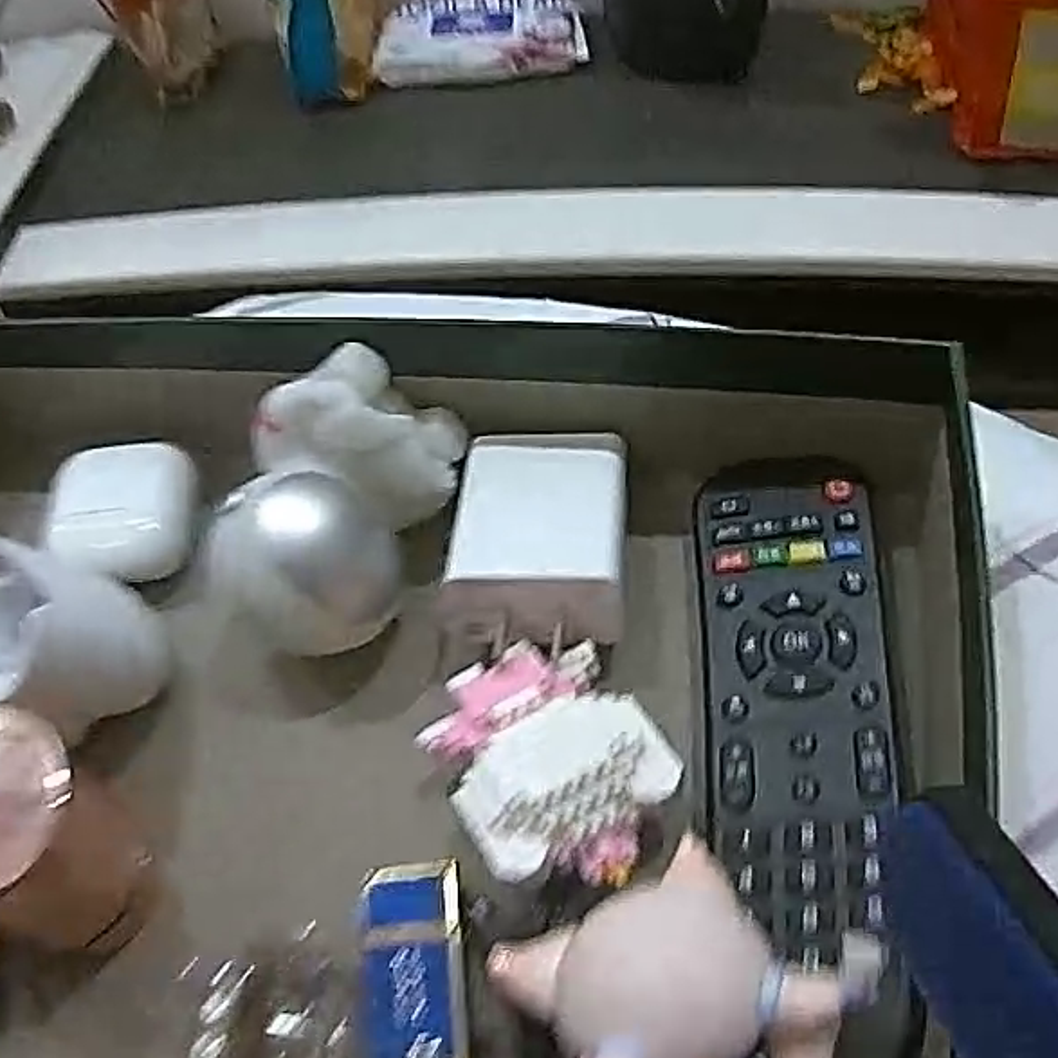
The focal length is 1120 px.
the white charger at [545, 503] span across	4 cm
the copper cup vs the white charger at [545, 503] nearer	the copper cup
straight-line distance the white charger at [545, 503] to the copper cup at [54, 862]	14 cm
